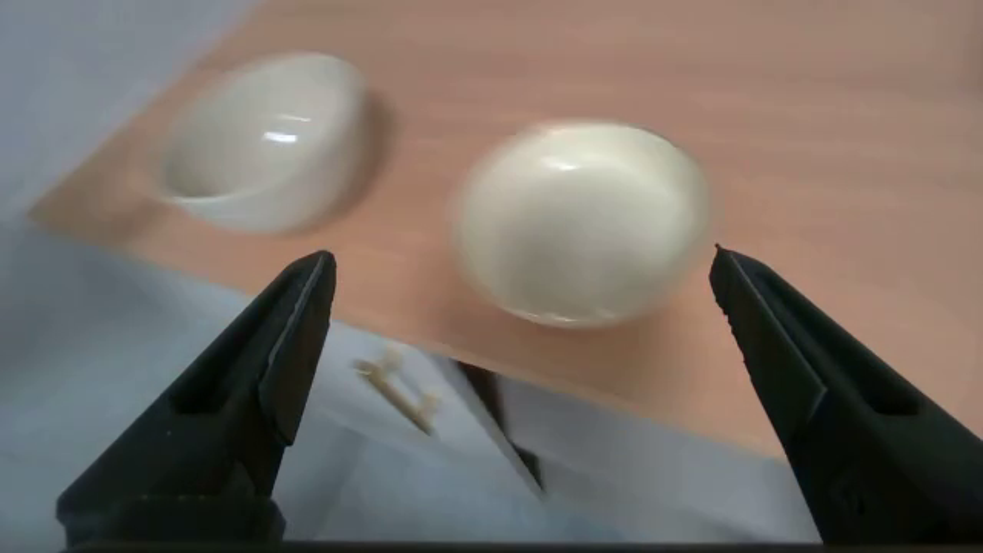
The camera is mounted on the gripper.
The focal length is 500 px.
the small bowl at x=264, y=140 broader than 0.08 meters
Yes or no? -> Yes
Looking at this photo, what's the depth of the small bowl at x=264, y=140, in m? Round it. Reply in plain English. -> It's about 0.39 meters away.
